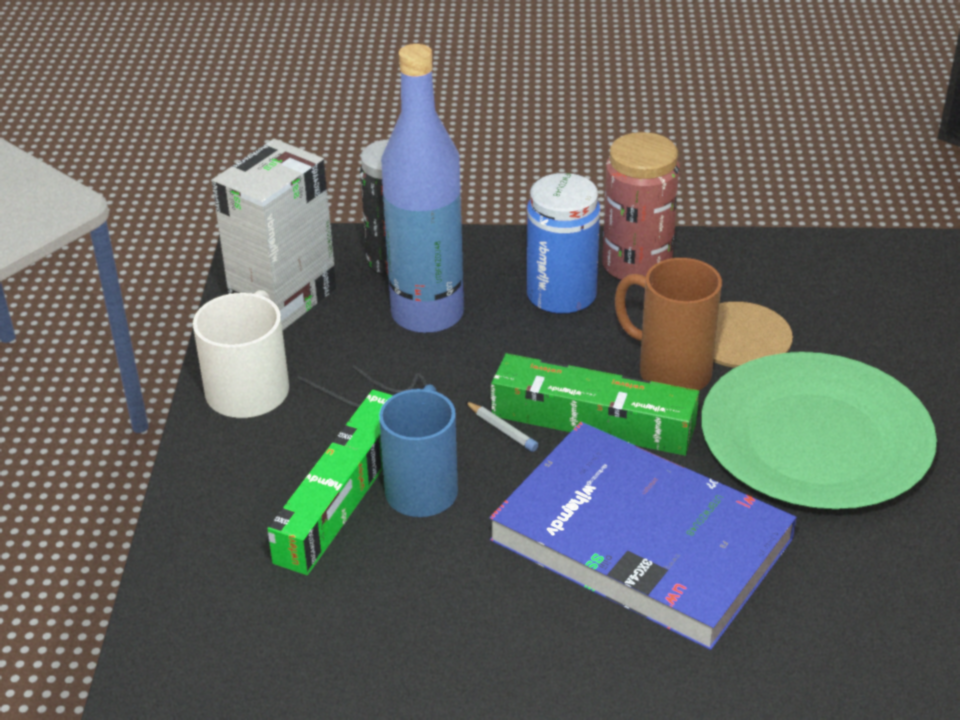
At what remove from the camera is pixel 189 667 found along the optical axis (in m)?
1.264

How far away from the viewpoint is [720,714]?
1.220 m

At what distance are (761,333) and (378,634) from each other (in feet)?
1.753

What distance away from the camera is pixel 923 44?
143.96 inches

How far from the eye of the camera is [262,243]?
1.527 metres

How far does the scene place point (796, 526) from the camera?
1375 mm

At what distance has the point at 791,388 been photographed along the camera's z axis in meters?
1.507

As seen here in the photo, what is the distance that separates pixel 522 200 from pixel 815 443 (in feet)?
5.880

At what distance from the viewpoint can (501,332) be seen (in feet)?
5.220

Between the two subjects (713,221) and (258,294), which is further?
(713,221)

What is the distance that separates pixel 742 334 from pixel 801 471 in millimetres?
202

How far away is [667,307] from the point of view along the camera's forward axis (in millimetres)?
1450

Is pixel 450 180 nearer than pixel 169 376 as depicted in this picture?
Yes

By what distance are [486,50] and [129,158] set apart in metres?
0.890

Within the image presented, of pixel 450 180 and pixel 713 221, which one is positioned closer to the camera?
pixel 450 180

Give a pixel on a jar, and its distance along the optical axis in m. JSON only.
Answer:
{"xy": [562, 243], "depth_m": 1.549}

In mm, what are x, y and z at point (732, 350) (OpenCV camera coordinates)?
(253, -10, 1557)

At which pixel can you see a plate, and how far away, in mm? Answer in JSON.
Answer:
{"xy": [818, 430], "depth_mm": 1465}

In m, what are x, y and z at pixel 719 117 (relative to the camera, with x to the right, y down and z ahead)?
(0.528, -0.534, 3.419)
